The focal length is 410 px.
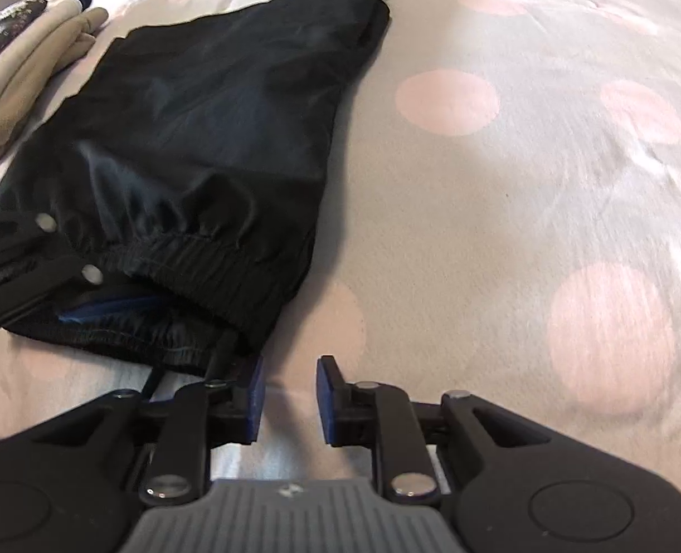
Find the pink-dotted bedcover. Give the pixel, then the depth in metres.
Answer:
(549, 141), 0.228 metres

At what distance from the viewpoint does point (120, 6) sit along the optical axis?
53.7 centimetres

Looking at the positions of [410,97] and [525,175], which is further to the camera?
[410,97]

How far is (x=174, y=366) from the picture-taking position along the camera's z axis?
170 millimetres

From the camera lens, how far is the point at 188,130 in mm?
243

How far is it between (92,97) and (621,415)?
1.507 ft

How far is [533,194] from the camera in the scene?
8.30 inches

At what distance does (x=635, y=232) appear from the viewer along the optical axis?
0.187 m

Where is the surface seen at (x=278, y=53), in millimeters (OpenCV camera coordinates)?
(-41, -159, 264)

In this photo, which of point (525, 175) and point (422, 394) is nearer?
point (422, 394)

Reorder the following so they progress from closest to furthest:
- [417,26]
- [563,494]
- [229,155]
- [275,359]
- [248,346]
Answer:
[563,494], [248,346], [275,359], [229,155], [417,26]

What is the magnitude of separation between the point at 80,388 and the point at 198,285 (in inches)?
4.47

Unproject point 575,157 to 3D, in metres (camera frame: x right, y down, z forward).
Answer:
(0.146, -0.070, 0.219)

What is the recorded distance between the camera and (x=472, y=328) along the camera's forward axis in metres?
0.179

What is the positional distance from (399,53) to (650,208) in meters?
0.220

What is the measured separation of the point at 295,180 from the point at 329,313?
0.214 ft

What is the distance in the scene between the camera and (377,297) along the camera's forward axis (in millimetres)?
195

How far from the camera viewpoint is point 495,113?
24.7 centimetres
